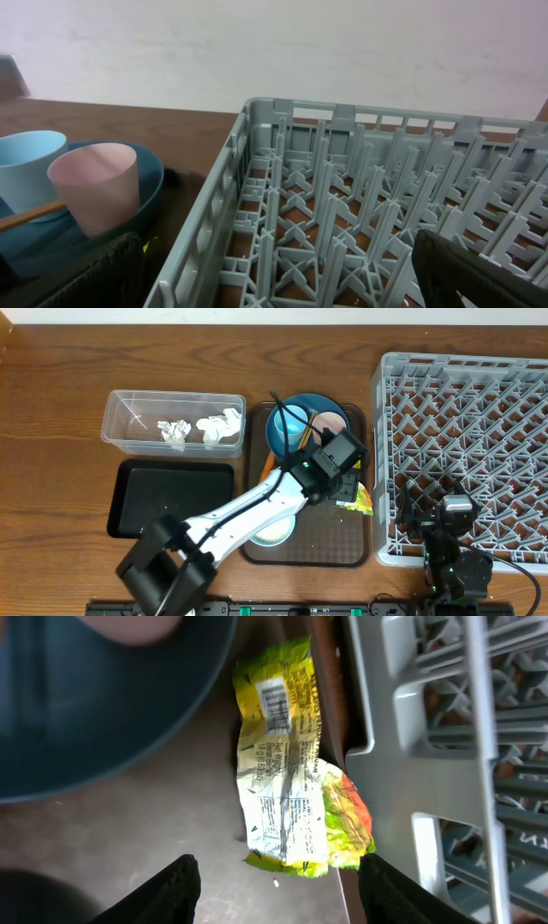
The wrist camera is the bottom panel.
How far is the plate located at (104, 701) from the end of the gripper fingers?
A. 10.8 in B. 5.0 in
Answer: B
